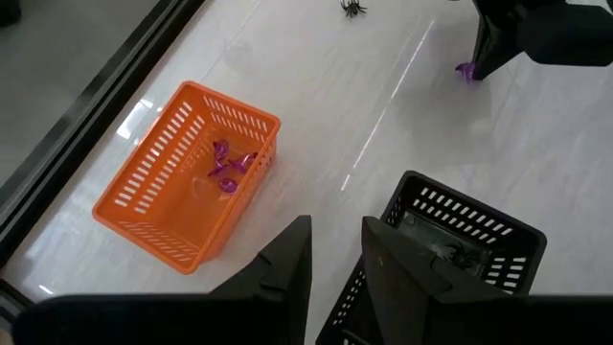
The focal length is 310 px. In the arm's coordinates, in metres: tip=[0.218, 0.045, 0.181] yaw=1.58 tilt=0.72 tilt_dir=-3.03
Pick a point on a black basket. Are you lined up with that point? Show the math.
Black basket: pixel (477, 224)
Where the gripper would land, going straight down: (340, 270)
Error right in the image ≈ 0.114 m
Error up in the image ≈ 0.032 m
Image right, in the arm's axes = (cos(yaw), sin(yaw)) = (cos(1.58), sin(1.58)) = (-0.009, 1.000)
Image up, in the arm's axes = (-sin(yaw), cos(yaw)) = (-1.000, -0.009)
Move = error right · image right + error up · image up = 0.114 · (-0.009, 1.000) + 0.032 · (-1.000, -0.009) = (-0.033, 0.114) m
New position = tip + move = (0.218, 0.045) + (-0.033, 0.114) = (0.185, 0.159) m
Distance to move = √((-0.033)² + 0.114²) = 0.119 m
Lined up (within 0.02 m)? 0.119 ≥ 0.02, so no
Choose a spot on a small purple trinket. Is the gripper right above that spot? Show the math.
Small purple trinket: pixel (228, 186)
Where the gripper would land, going straight down: (340, 270)
Error right in the image ≈ -0.111 m
Error up in the image ≈ 0.083 m
Image right, in the arm's axes = (cos(yaw), sin(yaw)) = (cos(1.58), sin(1.58)) = (-0.009, 1.000)
Image up, in the arm's axes = (-sin(yaw), cos(yaw)) = (-1.000, -0.009)
Move = error right · image right + error up · image up = -0.111 · (-0.009, 1.000) + 0.083 · (-1.000, -0.009) = (-0.082, -0.112) m
New position = tip + move = (0.218, 0.045) + (-0.082, -0.112) = (0.136, -0.067) m
Distance to move = √((-0.082)² + (-0.112)²) = 0.139 m
Lined up (within 0.02 m)? 0.139 ≥ 0.02, so no
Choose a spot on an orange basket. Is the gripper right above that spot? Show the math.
Orange basket: pixel (165, 206)
Where the gripper would land, going straight down: (340, 270)
Error right in the image ≈ -0.178 m
Error up in the image ≈ 0.065 m
Image right, in the arm's axes = (cos(yaw), sin(yaw)) = (cos(1.58), sin(1.58)) = (-0.009, 1.000)
Image up, in the arm's axes = (-sin(yaw), cos(yaw)) = (-1.000, -0.009)
Move = error right · image right + error up · image up = -0.178 · (-0.009, 1.000) + 0.065 · (-1.000, -0.009) = (-0.063, -0.179) m
New position = tip + move = (0.218, 0.045) + (-0.063, -0.179) = (0.155, -0.134) m
Distance to move = √((-0.063)² + (-0.179)²) = 0.190 m
Lined up (within 0.02 m)? 0.190 ≥ 0.02, so no
